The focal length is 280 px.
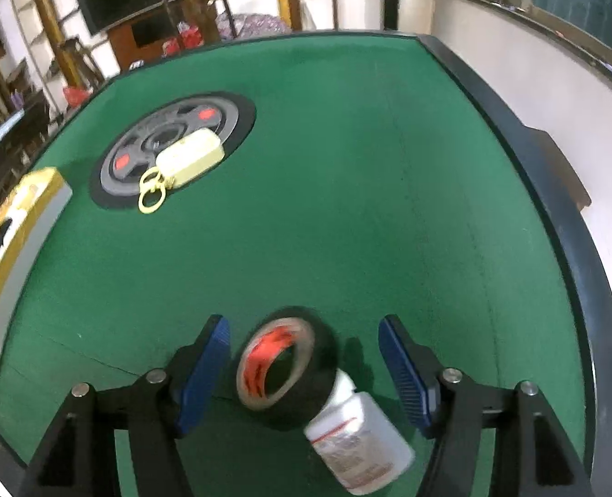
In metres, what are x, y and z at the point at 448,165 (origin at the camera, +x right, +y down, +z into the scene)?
(0.130, -0.075, 0.226)

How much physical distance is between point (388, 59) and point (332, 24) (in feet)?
6.11

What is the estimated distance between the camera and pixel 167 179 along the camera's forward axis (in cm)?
23.1

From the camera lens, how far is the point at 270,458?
120 mm

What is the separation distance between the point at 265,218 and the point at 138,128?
0.29m

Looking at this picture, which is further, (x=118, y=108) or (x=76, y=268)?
(x=118, y=108)

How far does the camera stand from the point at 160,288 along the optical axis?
185 mm

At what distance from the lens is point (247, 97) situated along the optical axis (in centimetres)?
33.3

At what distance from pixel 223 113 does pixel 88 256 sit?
23.1 cm

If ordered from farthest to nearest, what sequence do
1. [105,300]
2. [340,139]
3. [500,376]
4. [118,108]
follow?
[118,108], [340,139], [105,300], [500,376]

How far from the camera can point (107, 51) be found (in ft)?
5.26

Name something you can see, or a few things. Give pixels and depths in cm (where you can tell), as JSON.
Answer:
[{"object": "black tape roll", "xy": [287, 371]}, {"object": "white pill bottle", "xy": [358, 439], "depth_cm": 9.7}, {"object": "pale yellow case", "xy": [189, 158], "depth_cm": 23.5}, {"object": "round grey dial", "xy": [132, 160], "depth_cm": 28.3}, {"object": "box", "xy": [8, 256]}]

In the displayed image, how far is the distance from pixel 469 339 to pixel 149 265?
0.23 m

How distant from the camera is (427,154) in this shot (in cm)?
23.6

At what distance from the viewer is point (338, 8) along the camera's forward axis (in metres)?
1.49

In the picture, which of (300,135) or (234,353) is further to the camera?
(300,135)

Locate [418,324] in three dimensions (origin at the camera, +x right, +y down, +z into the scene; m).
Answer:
(0.067, 0.046, 0.154)

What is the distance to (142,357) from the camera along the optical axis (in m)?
0.16
